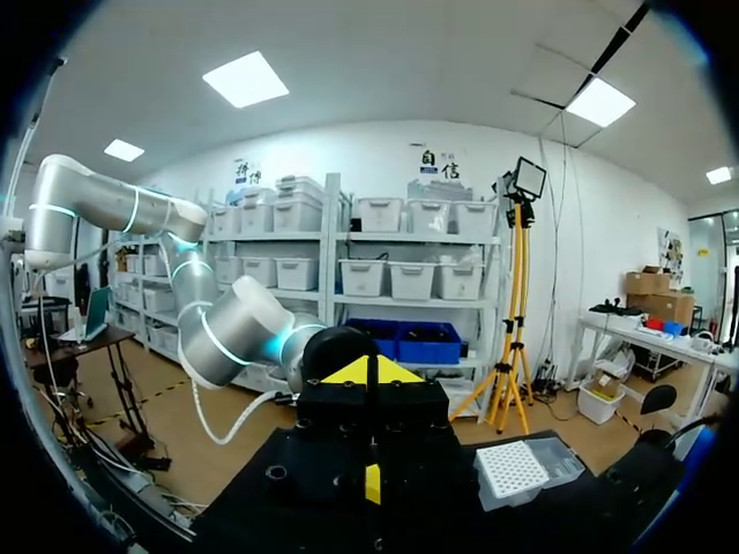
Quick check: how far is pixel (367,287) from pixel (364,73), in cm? 165.4 centimeters
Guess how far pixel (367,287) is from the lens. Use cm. 154.7 centimeters
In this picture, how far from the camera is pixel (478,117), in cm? 186.7 centimeters
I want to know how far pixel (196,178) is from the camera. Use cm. 240.2 centimeters
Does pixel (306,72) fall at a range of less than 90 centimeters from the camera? Nope
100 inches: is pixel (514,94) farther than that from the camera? Nope
